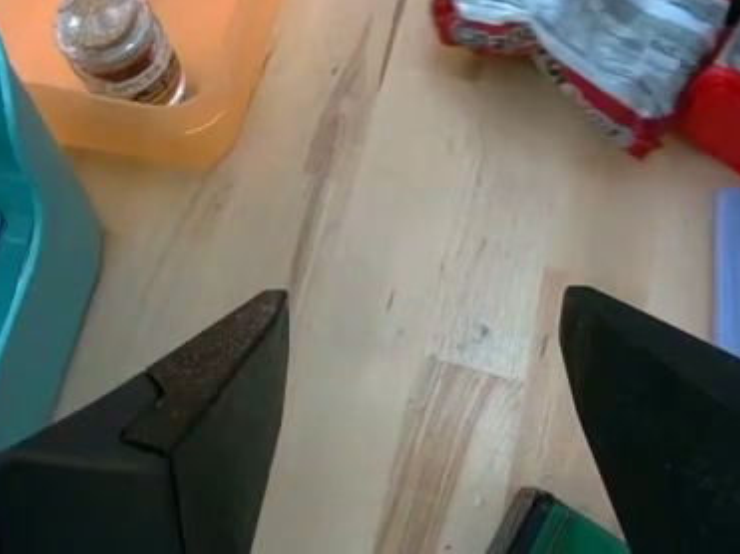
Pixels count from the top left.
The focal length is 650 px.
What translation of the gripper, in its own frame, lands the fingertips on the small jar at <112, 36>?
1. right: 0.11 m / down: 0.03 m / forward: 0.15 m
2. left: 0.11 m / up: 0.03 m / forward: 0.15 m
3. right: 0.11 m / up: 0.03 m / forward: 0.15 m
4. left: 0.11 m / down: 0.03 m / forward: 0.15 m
2. left: 0.11 m / up: 0.03 m / forward: 0.15 m
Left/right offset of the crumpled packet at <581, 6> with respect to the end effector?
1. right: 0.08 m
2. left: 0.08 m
1. right: 0.08 m
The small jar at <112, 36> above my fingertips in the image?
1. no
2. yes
2. yes
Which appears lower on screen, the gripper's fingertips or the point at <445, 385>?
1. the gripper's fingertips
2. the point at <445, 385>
2. the point at <445, 385>
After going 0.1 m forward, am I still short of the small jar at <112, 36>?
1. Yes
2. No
1. Yes
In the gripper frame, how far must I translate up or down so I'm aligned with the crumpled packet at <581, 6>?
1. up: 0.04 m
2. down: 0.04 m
1. up: 0.04 m
